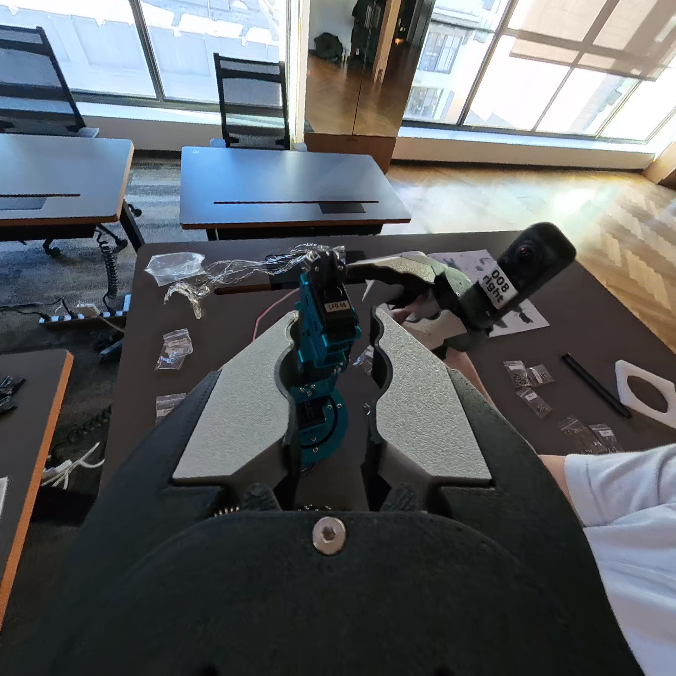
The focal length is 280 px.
| point (266, 41) farther than the black rod at (596, 384) by | 1.93 m |
| point (387, 89) farther than point (657, 668) by | 2.23 m |
| point (286, 119) farther than point (217, 658) by | 1.99 m |
| estimated 3D distance, point (197, 337) to the black rod at (596, 384) | 0.81 m |
| depth of point (571, 169) | 4.32 m |
| 3D distance between point (571, 169) and point (286, 119) | 4.66 m |
| camera depth of point (197, 337) | 0.53 m |
